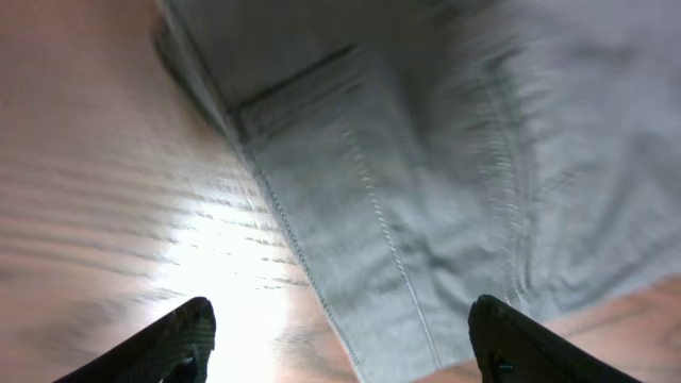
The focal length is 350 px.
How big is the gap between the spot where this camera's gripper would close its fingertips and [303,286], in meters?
0.087

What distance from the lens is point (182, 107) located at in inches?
5.23

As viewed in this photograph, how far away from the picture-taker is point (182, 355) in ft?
0.254

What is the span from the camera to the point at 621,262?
24.6 cm

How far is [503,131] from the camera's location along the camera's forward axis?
17.7 cm

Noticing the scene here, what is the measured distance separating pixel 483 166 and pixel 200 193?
0.459ft

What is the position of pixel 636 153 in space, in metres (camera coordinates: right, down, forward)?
(0.181, -0.024, 0.210)

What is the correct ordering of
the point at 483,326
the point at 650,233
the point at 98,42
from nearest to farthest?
the point at 483,326 < the point at 98,42 < the point at 650,233

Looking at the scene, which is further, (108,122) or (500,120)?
(500,120)

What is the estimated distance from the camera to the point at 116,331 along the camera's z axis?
159 mm

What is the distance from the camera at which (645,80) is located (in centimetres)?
19.1

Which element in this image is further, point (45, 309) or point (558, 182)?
point (558, 182)

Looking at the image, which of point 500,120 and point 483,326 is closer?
point 483,326

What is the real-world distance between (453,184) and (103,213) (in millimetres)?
161

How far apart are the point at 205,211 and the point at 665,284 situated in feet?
1.136

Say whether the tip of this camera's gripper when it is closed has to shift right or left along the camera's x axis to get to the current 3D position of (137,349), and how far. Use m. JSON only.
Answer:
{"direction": "left", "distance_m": 0.037}

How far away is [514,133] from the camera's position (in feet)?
0.590

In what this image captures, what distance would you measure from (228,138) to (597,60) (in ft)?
0.618

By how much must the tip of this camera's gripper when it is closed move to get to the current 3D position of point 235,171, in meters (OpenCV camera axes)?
(-0.045, -0.042, 0.052)

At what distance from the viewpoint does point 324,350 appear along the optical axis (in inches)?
7.79

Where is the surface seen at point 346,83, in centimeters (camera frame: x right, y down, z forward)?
(0.1, -4.6, 14.7)

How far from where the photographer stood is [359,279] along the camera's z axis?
7.33 inches

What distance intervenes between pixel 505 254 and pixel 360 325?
9.8 cm

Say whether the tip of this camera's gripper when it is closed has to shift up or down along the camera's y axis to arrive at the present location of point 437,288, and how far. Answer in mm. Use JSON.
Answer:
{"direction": "down", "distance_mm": 24}

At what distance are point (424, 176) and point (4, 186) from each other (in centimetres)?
17.2

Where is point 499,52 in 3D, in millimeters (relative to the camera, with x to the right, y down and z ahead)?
(73, -65, 161)

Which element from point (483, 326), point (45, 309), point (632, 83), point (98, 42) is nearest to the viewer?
point (483, 326)
